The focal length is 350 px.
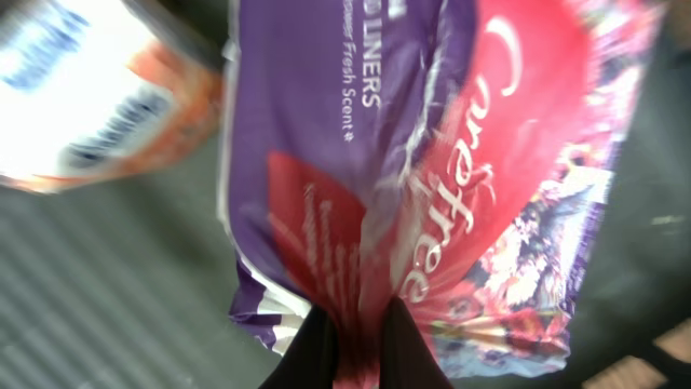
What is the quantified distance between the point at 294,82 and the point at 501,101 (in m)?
0.084

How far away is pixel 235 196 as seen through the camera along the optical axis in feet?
0.487

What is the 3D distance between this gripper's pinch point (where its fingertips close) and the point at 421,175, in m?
0.070

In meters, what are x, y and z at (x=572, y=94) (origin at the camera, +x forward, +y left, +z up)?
(0.142, -0.092, 0.041)

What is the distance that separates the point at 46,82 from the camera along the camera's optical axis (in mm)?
78

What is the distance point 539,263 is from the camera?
15.6 cm

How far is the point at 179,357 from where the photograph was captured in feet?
0.589

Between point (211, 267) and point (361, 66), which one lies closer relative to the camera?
point (361, 66)

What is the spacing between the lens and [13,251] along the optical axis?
0.549 feet

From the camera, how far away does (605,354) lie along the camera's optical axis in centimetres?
16.0

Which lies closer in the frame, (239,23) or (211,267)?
(239,23)

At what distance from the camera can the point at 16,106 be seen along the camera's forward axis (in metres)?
0.079

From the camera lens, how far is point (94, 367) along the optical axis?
0.589 ft

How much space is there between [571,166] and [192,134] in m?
0.154

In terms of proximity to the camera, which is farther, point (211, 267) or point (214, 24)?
point (211, 267)

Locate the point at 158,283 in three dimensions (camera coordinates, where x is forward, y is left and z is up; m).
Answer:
(0.171, 0.093, -0.043)

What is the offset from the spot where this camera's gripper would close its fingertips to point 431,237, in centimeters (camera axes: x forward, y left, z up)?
(4.6, -3.5, 1.7)

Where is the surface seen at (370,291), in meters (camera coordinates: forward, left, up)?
(0.095, -0.006, -0.026)

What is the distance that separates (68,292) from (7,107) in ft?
0.426

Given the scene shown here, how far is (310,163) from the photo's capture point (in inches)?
5.54

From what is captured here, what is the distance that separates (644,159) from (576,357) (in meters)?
0.097

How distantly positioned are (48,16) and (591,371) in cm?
23.2

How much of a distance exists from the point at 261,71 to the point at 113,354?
0.162m

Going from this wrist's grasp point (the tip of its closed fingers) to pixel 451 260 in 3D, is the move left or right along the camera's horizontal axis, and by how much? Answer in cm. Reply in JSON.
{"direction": "right", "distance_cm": 4.4}

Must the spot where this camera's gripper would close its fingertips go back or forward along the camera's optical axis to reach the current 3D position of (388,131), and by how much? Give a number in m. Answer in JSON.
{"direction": "forward", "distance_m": 0.045}
